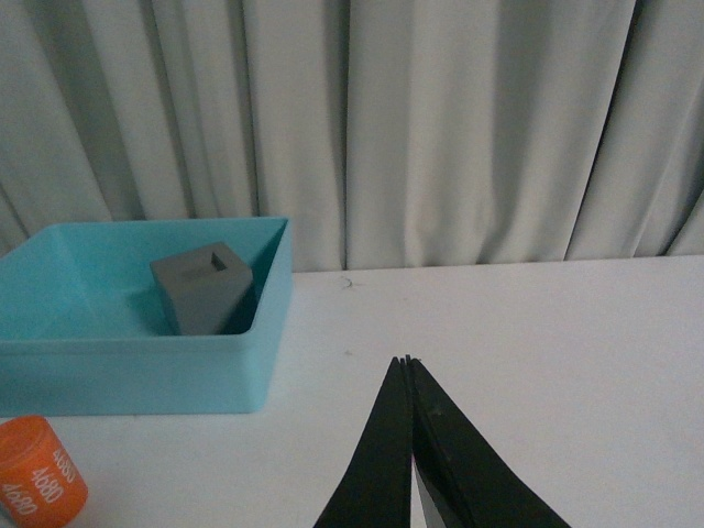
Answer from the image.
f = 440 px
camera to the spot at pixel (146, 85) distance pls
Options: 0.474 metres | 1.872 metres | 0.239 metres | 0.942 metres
0.474 metres
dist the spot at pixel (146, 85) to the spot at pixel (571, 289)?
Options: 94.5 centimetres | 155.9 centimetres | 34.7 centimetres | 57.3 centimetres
57.3 centimetres
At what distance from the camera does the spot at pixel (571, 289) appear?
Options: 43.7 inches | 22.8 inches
22.8 inches
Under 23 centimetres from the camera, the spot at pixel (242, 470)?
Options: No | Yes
No
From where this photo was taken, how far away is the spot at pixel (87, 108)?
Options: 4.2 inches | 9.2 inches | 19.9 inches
19.9 inches
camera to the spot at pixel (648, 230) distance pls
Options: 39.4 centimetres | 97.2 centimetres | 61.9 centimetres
61.9 centimetres
